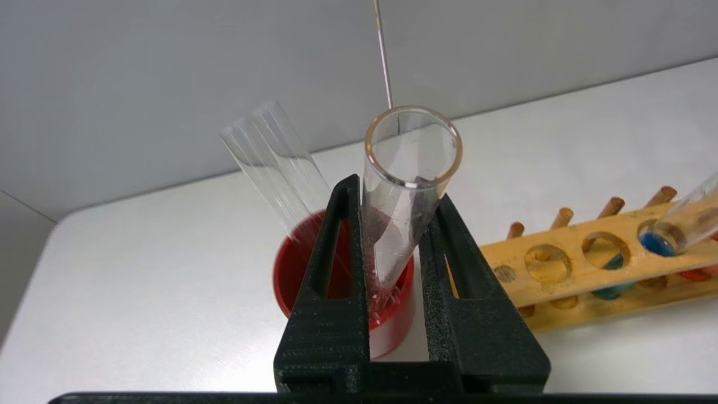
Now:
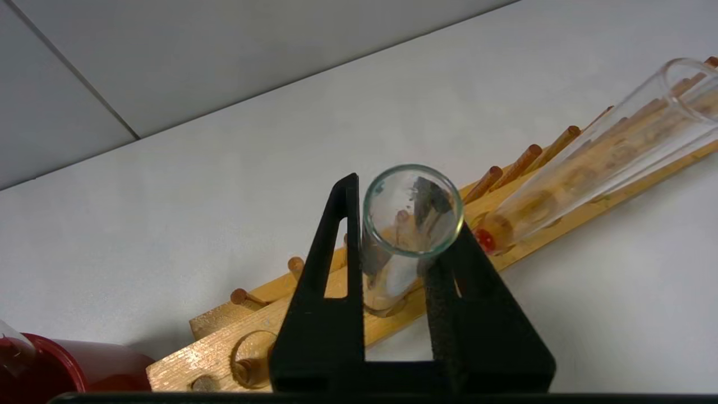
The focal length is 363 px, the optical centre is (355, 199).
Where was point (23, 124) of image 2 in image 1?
[340, 108]
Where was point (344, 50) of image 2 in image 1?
[576, 78]
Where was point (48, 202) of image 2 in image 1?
[330, 167]
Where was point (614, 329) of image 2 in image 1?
out of view
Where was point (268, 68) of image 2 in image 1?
[509, 87]
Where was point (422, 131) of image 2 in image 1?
[653, 150]
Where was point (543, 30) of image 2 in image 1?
out of view
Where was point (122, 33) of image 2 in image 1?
[428, 47]
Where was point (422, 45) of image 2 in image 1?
[652, 78]
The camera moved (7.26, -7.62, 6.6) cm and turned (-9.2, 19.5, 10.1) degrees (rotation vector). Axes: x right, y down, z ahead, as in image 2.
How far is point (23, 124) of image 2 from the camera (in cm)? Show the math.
Match in image 1: (340, 108)
Lens distortion: small
Without the rotation = (340, 108) rotated by (9.2, -19.5, -10.1) degrees = (180, 48)
Shift in x = 180 - 23 = 157 px
Pixels from centre = 180 - 355 = -175 px
Depth = (focal length · move right - pixels from centre · move ahead) / shift = (363 · 7.26 - (-175) · 6.6) / 157 = (2635.38 - (-1155)) / 157 = 3790.38 / 157 = 24.1 cm
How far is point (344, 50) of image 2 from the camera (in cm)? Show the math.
Match in image 1: (576, 78)
Lens distortion: small
Without the rotation = (576, 78) rotated by (9.2, -19.5, -10.1) degrees = (414, 4)
Shift in x = 414 - 344 = 70 px
Pixels from centre = 414 - 355 = 59 px
Depth = (focal length · move right - pixels from centre · move ahead) / shift = (363 · 7.26 - 59 · 6.6) / 70 = (2635.38 - 389.4) / 70 = 2245.98 / 70 = 32.1 cm
